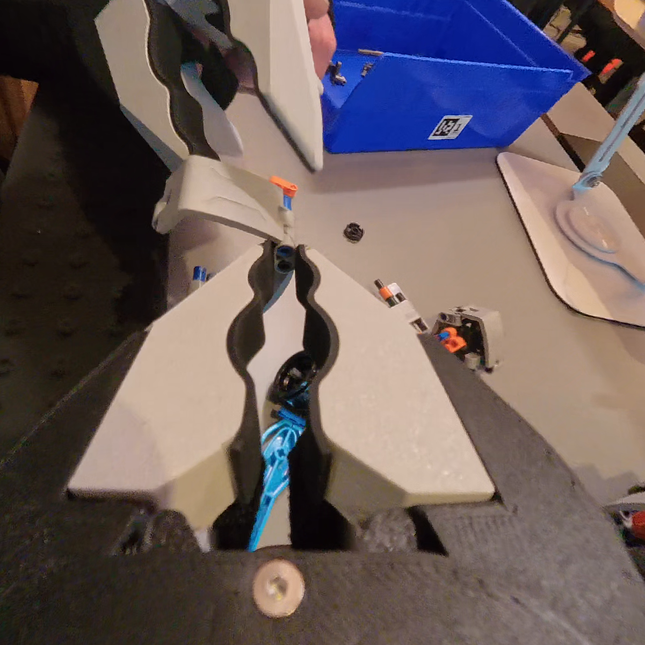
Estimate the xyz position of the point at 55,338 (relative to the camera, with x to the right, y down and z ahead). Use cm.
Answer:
(-13.4, 0.7, 20.5)

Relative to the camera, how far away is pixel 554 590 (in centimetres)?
5.9

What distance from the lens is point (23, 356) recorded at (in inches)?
7.67

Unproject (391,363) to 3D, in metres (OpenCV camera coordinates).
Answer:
(0.013, 0.008, 0.089)

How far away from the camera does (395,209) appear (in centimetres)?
39.1

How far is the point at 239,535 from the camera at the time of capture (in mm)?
207

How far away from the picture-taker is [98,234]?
24.3 centimetres

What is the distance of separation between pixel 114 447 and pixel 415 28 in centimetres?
64.0

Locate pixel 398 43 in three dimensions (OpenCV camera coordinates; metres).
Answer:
(0.096, -0.367, 0.550)

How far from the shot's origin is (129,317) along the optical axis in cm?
22.6

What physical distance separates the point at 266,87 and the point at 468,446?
112mm

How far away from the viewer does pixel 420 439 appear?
7.5cm

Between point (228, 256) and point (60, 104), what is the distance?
0.169 metres

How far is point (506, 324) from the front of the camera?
0.362m

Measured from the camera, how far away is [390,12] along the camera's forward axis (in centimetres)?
50.6

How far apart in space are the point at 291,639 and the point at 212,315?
64 millimetres

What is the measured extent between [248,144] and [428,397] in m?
0.341
